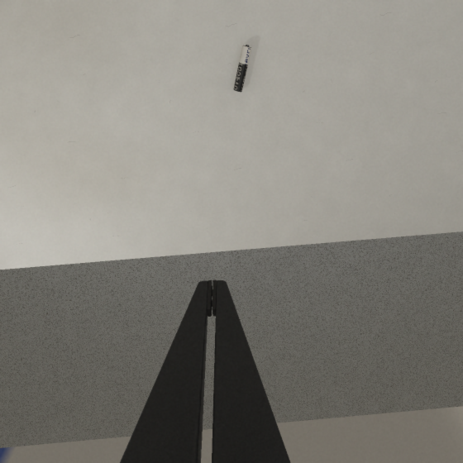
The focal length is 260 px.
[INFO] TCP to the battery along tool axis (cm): 24
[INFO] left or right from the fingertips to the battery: right
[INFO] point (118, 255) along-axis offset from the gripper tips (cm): 24
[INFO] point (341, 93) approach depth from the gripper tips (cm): 26
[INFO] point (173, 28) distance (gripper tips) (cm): 28
